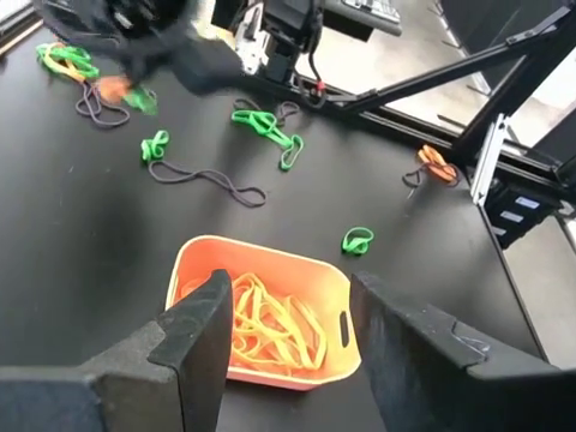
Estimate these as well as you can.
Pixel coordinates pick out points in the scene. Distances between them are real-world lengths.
need distance point (64, 51) to point (101, 72)
Reply in plain English.
Point (101, 72) lies at a distance from point (64, 51) of about 0.058 m.

Find the distance between point (147, 143) and the camera. Reply in plain English.
Point (147, 143) is at a depth of 0.445 m.

Depth of point (505, 97) from the viewer? Reply in plain English.
The distance between the lens and point (505, 97) is 0.638 m.

Point (101, 72) — depth? Reply in plain English.
Point (101, 72) appears at a camera distance of 0.507 m.

Tell me the distance from the camera to point (507, 201). Reply in plain English.
Point (507, 201) sits 0.764 m from the camera.

